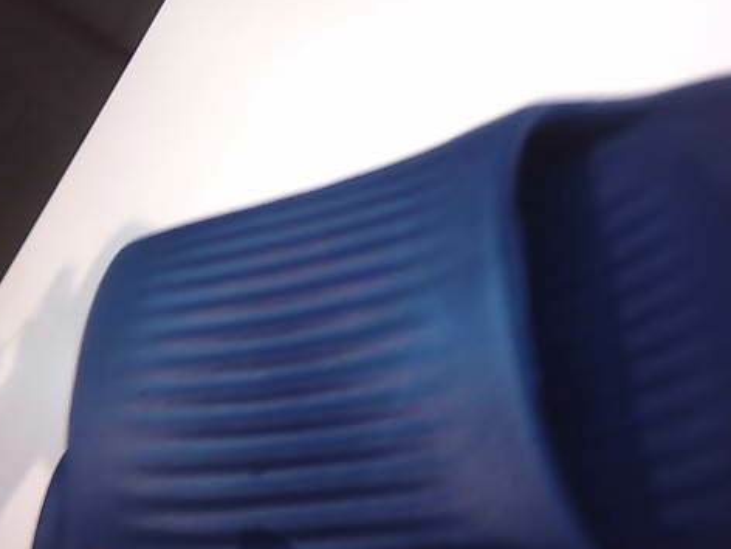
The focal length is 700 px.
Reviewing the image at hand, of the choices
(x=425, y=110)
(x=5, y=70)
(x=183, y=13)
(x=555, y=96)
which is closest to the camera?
(x=555, y=96)

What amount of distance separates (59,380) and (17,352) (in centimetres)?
10.9

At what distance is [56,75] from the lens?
2613mm

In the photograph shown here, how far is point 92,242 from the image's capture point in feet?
1.525

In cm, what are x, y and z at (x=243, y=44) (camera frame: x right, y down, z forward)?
(-7.0, -13.3, 40.8)

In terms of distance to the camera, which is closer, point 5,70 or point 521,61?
point 521,61

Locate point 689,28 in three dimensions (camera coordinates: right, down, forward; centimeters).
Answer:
(7.7, -5.8, 17.3)

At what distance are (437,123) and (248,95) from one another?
166 millimetres

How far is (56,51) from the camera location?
2587 millimetres

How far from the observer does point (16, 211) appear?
2712 mm

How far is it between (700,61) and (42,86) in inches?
111.55

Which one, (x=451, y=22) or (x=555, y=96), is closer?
(x=555, y=96)

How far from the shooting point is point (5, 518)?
1.228 feet

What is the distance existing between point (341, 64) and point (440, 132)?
9.3 cm

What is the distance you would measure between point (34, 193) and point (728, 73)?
9.579ft

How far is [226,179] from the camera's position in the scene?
0.346m

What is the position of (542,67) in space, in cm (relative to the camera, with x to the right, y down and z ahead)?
(5.1, -5.9, 20.7)

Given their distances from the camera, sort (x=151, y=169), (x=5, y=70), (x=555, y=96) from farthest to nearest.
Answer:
1. (x=5, y=70)
2. (x=151, y=169)
3. (x=555, y=96)

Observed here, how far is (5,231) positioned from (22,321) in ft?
8.223

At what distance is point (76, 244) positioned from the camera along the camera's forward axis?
0.491 metres

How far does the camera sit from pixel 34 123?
2633mm

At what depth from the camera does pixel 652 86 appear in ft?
0.573

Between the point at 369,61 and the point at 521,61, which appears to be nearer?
the point at 521,61
